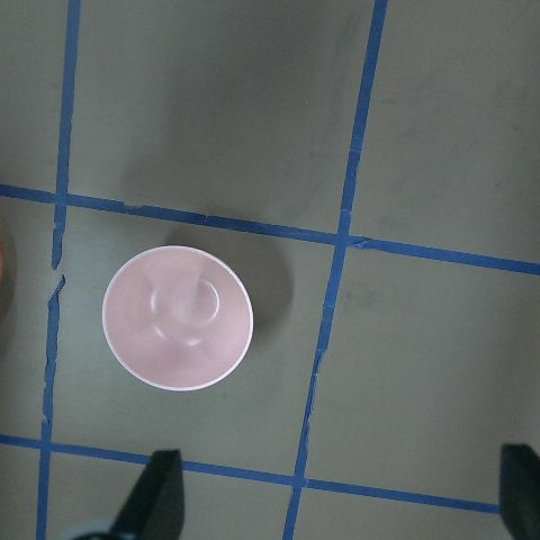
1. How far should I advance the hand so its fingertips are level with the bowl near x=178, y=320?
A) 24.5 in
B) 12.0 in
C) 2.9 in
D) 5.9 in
B)
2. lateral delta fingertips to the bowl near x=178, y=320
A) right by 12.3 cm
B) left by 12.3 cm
B)
